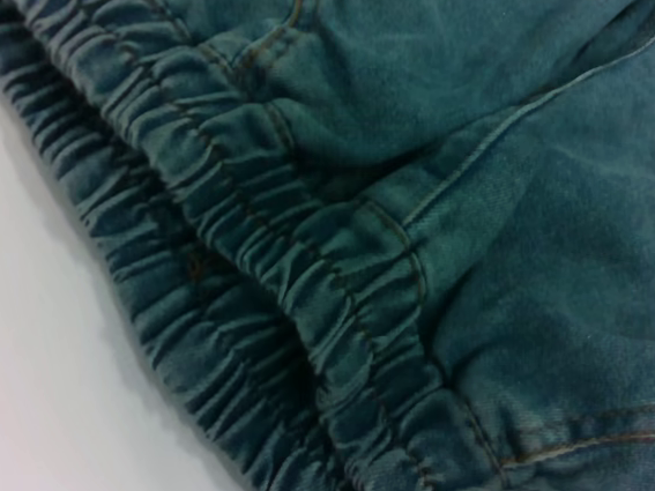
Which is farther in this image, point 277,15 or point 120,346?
point 277,15

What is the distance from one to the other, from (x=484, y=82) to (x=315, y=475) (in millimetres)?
152

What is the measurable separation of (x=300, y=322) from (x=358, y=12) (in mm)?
122

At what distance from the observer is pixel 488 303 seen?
21.6 centimetres

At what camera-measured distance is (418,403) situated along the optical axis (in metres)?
0.192

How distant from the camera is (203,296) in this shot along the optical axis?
0.187 m

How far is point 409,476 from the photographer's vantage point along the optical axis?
0.602 feet

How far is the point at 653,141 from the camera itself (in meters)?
0.275

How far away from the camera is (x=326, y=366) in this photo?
0.606 feet

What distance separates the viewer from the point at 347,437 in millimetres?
185

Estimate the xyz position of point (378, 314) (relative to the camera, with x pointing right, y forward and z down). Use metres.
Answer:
(0.014, 0.194, 0.019)

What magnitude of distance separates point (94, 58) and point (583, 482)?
17.8 cm

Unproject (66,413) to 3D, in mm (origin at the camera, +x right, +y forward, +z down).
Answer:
(-62, 168, 40)

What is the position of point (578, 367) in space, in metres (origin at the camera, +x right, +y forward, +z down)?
(0.074, 0.210, 0.036)

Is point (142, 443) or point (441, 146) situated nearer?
point (142, 443)

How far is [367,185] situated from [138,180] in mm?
70

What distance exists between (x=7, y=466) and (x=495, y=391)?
126mm

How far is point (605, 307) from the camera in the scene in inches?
8.93

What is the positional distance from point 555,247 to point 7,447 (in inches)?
6.65

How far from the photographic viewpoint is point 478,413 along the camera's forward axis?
7.78 inches

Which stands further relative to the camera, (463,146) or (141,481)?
(463,146)
